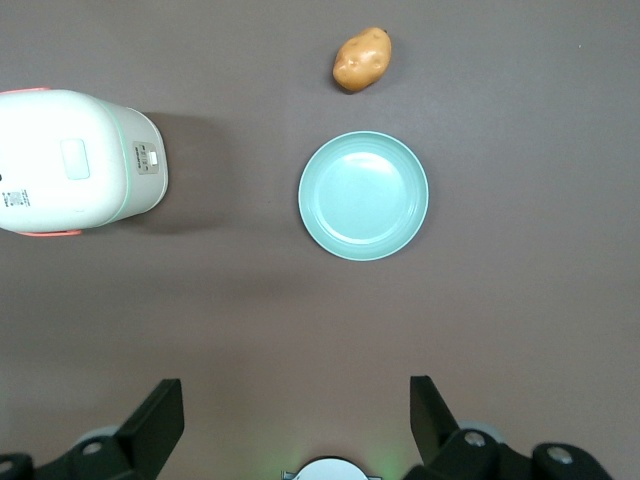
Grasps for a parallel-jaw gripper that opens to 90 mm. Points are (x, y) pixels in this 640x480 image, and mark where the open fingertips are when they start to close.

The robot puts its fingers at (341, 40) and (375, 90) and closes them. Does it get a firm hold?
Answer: Yes

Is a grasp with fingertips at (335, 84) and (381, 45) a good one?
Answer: No

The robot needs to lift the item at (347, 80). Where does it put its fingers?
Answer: [[347, 35], [377, 88]]

